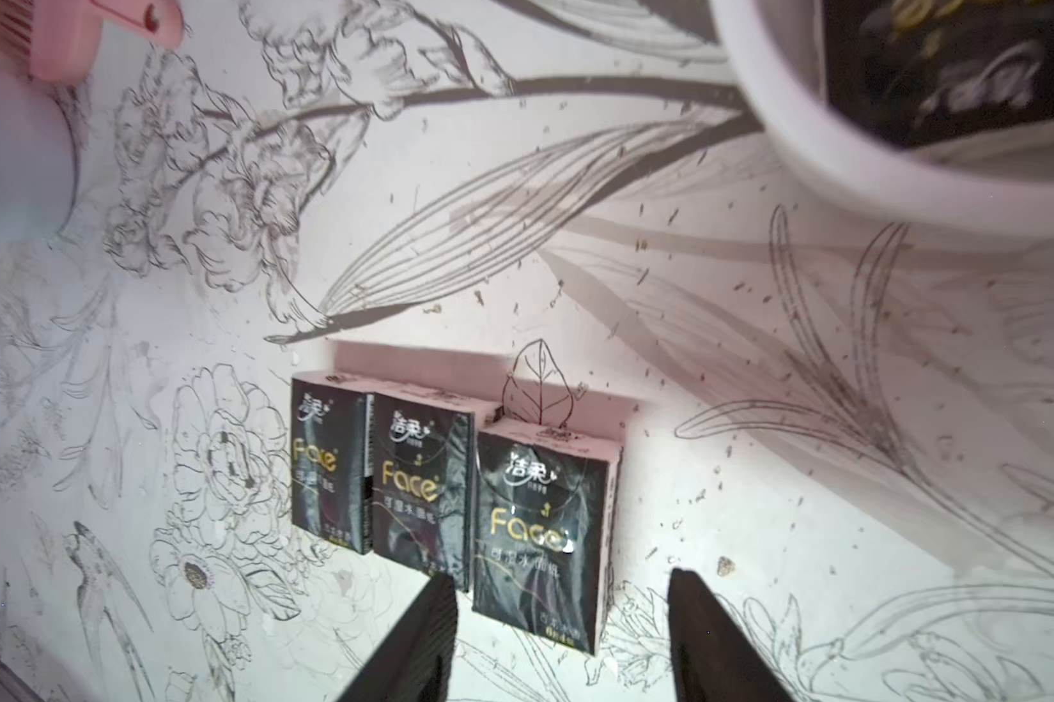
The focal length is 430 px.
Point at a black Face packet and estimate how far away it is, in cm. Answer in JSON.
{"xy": [545, 502], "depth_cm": 13.9}
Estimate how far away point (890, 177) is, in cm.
6.4
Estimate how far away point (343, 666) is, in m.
0.22
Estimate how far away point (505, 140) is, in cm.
15.9
